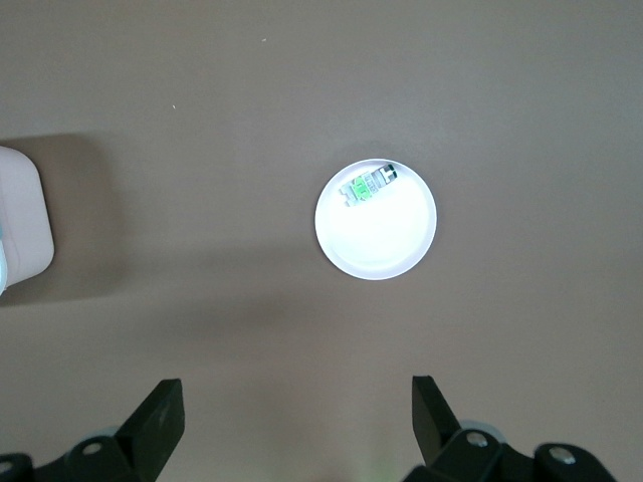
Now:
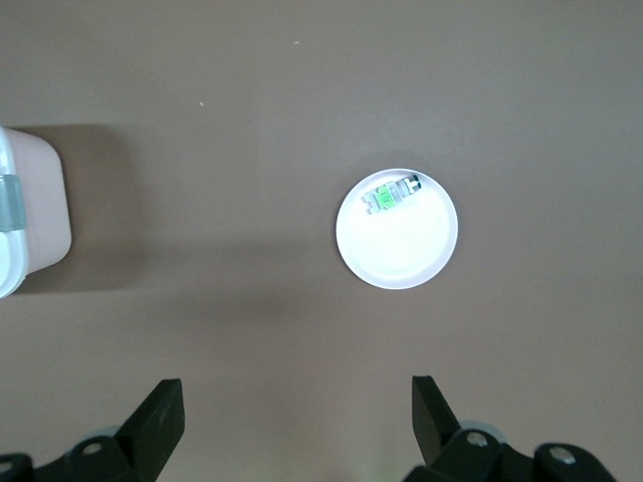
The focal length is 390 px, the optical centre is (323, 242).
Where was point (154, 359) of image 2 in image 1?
[144, 364]
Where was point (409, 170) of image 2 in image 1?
[384, 159]
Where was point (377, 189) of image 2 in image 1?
[353, 180]
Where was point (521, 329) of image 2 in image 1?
[508, 312]
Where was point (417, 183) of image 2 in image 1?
[392, 172]
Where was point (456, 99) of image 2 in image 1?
[427, 87]
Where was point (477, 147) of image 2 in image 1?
[451, 132]
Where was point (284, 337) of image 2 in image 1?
[272, 334]
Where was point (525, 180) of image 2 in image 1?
[501, 163]
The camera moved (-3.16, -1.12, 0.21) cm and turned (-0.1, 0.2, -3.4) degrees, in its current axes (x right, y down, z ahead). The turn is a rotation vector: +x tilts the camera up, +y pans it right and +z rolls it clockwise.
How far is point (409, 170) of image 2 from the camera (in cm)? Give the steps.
Same point in image 1: (384, 159)
Lens distortion: small
Without the rotation = (384, 159) rotated by (0.1, -0.2, 3.4) degrees = (387, 162)
Disparity in x = 387 - 409 = -22 px
Pixels from centre = 387 - 323 = 64 px
Depth = (focal length * move right - pixels from centre * move ahead) / disparity = (390 * (-3.16) - 64 * 0.21) / (-22) = (-1232.4 - 13.44) / (-22) = -1245.84 / (-22) = 56.6 cm
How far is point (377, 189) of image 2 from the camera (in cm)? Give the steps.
Same point in image 1: (353, 180)
Lens distortion: small
Without the rotation = (353, 180) rotated by (0.1, -0.2, 3.4) degrees = (355, 181)
Disparity in x = 355 - 377 = -22 px
Pixels from centre = 355 - 323 = 32 px
Depth = (focal length * move right - pixels from centre * move ahead) / disparity = (390 * (-3.16) - 32 * 0.21) / (-22) = (-1232.4 - 6.72) / (-22) = -1239.12 / (-22) = 56.3 cm
